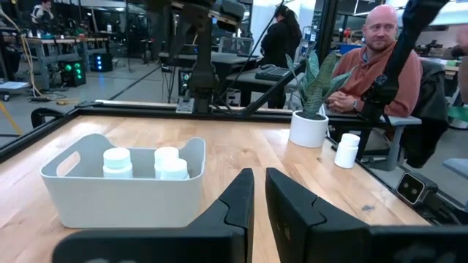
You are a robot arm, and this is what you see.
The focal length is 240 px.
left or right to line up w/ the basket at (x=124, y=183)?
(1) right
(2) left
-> (2) left
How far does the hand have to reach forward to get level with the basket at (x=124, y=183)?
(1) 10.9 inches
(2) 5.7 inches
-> (2) 5.7 inches
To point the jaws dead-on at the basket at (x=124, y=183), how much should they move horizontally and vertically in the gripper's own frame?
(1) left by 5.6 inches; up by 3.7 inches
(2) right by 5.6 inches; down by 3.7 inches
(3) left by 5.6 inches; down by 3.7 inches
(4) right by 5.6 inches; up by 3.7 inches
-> (3) left by 5.6 inches; down by 3.7 inches
